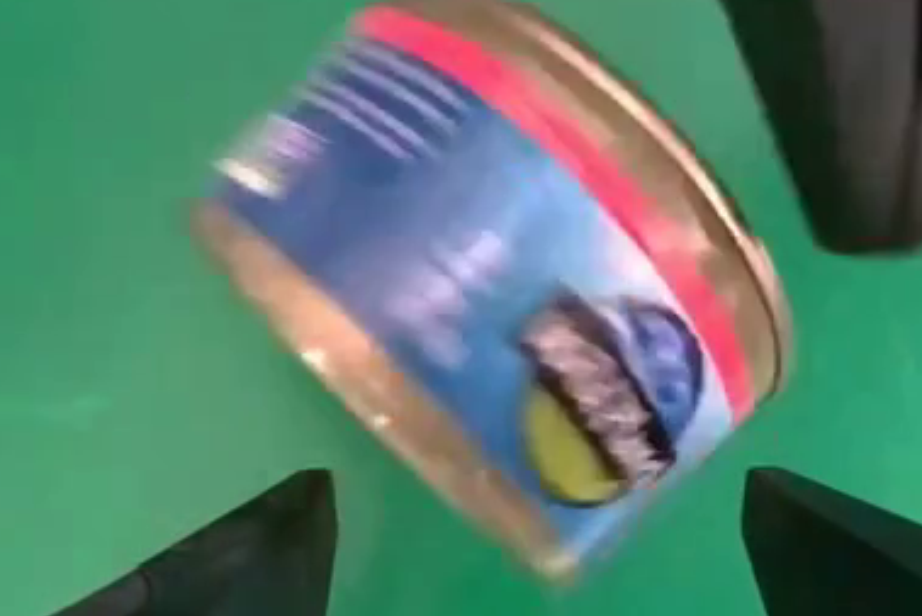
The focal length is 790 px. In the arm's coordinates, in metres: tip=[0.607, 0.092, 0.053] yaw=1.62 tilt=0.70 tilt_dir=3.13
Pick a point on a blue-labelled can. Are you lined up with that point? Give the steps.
Blue-labelled can: at (487, 290)
Spot straight below the gripper: (550, 500)
Offset right in the picture ~ -0.011 m
Offset up in the picture ~ 0.014 m
Picture right, in the arm's axes = (cos(yaw), sin(yaw)) = (cos(1.62), sin(1.62)) = (-0.049, 0.999)
Picture up, in the arm's axes = (-sin(yaw), cos(yaw)) = (-0.999, -0.049)
Move = offset right * picture right + offset up * picture up = -0.011 * (-0.049, 0.999) + 0.014 * (-0.999, -0.049) = (-0.013, -0.012) m
Goal = tip + move = (0.607, 0.092) + (-0.013, -0.012) = (0.594, 0.080) m
Distance to move = sqrt((-0.013)**2 + (-0.012)**2) = 0.018 m
Lined up (within 0.02 m)? 0.018 < 0.02, so yes
